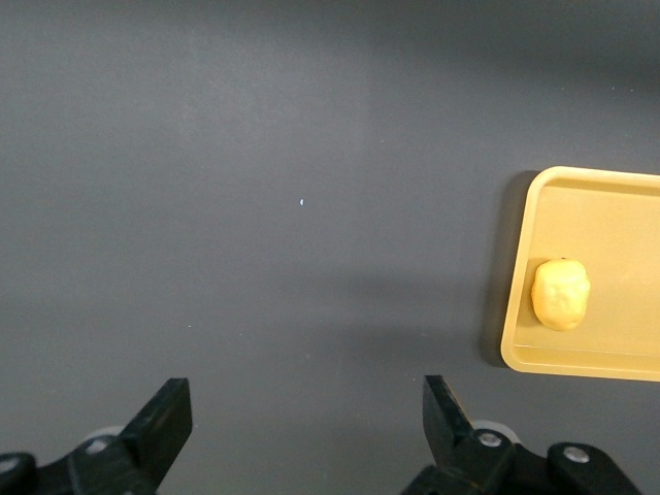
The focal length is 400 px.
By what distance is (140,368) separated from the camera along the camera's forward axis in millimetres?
529

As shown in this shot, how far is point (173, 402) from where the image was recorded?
135mm

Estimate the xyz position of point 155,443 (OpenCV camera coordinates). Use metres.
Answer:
(-0.054, 0.059, 0.121)

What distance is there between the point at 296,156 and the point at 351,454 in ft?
1.353

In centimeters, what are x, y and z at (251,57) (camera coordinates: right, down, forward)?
(-9.6, -22.8, 46.6)

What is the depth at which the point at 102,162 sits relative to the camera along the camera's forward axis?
482 millimetres

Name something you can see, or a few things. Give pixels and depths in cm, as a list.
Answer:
- potato (560, 295): 47.4 cm
- tray (608, 212): 50.6 cm

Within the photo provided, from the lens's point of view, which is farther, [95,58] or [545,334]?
[545,334]

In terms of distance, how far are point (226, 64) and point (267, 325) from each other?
1.061ft

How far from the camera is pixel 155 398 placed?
0.132 m

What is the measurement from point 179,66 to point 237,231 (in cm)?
20.4

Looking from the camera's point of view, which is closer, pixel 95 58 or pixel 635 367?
pixel 95 58

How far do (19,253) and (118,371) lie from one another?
0.194 meters

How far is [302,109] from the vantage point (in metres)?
0.477

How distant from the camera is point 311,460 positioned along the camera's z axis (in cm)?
55.8

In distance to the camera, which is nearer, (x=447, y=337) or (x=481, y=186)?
(x=481, y=186)

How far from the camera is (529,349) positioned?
530mm

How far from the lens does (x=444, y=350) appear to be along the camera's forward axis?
534mm
